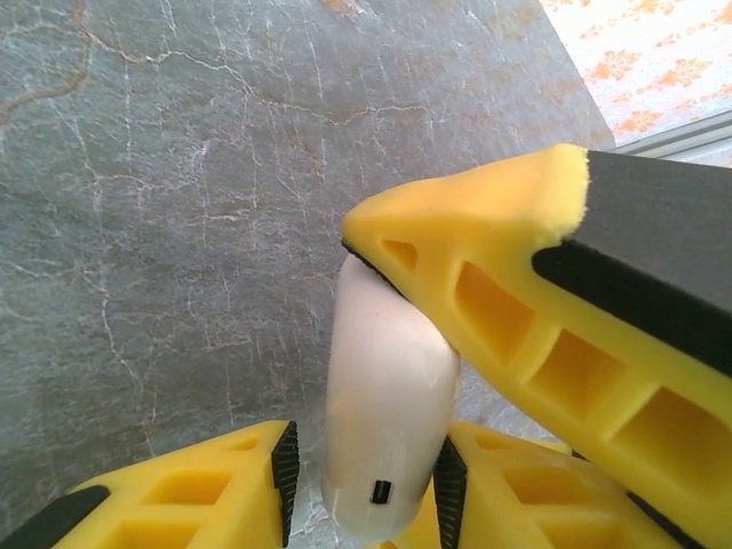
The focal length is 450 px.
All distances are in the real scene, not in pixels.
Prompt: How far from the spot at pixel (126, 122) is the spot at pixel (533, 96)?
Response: about 357 mm

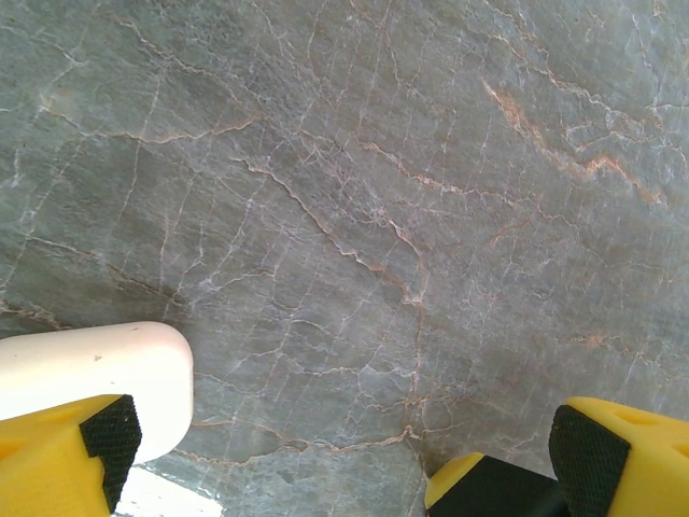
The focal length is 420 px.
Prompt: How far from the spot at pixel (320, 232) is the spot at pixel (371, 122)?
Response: about 48 mm

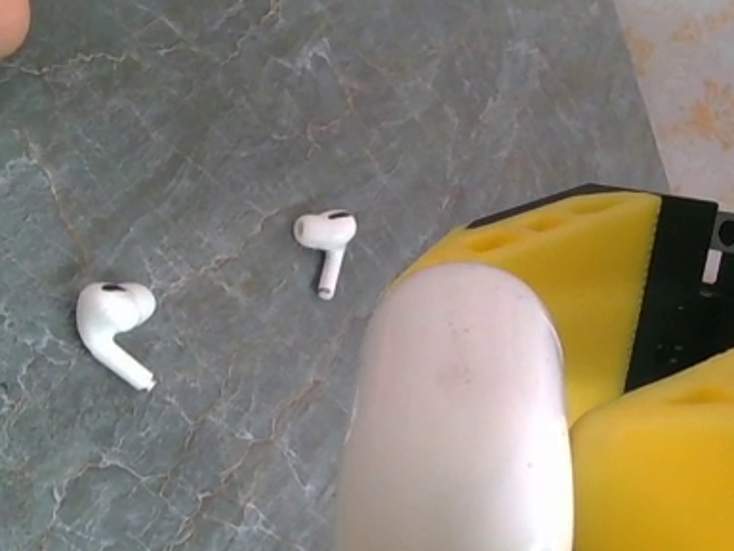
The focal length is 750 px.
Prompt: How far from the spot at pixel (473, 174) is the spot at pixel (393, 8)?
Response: about 86 mm

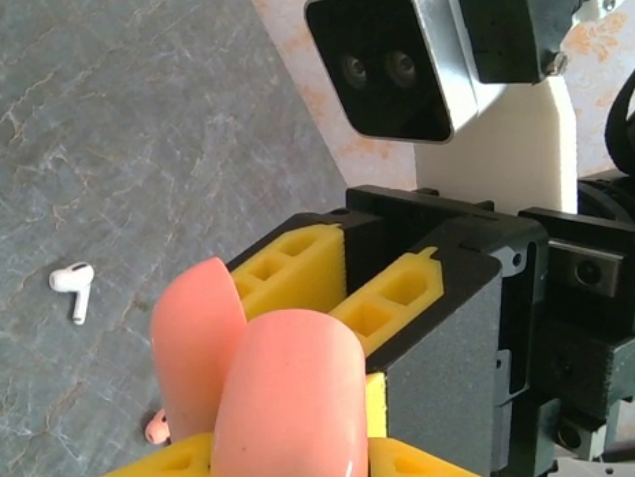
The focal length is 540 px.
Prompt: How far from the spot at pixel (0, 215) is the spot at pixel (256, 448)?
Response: about 263 mm

